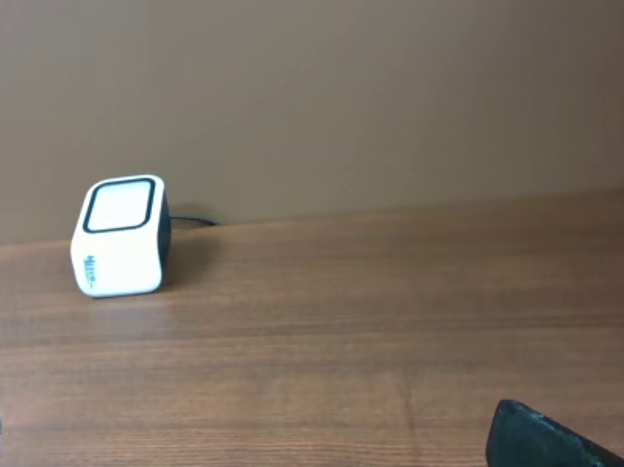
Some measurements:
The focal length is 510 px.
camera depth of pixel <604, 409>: 33.8 centimeters.
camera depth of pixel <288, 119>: 58.7 centimeters.
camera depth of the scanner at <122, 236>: 48.3 centimeters.
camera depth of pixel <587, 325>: 41.4 centimeters.
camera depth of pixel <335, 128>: 59.4 centimeters.
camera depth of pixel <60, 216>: 62.6 centimeters.
